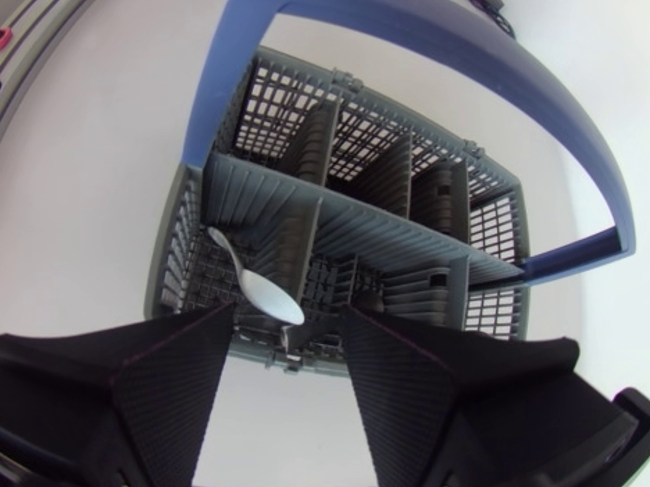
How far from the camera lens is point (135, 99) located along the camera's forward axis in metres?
0.22

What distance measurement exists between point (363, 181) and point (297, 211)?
6.4 cm

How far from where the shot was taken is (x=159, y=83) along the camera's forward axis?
9.30 inches

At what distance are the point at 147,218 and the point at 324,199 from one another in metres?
0.14

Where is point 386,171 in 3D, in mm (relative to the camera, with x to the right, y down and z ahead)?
(42, -47, 204)

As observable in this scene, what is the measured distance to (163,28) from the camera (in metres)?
0.25

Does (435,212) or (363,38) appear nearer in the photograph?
(435,212)

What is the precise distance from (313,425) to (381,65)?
1.326ft

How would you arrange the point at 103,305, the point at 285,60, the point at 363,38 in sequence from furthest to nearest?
the point at 363,38, the point at 103,305, the point at 285,60

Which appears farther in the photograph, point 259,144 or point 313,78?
point 259,144

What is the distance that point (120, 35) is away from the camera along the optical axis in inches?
8.95

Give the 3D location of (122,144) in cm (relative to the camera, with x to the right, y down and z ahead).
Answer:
(-16.5, -8.1, 21.3)

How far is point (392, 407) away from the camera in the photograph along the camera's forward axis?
77mm

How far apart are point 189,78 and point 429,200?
9.43 inches

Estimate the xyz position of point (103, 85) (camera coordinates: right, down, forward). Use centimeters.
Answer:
(-20.3, -14.7, 21.3)

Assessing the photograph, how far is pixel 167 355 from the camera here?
0.06 meters

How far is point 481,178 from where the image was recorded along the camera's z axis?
0.719ft

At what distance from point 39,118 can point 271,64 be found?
0.23 meters

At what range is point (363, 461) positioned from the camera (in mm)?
235

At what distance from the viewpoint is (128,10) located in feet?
0.77

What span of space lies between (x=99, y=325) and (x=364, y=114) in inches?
9.27

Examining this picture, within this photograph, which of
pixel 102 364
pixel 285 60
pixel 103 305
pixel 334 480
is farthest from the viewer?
pixel 334 480

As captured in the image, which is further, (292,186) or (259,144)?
(259,144)
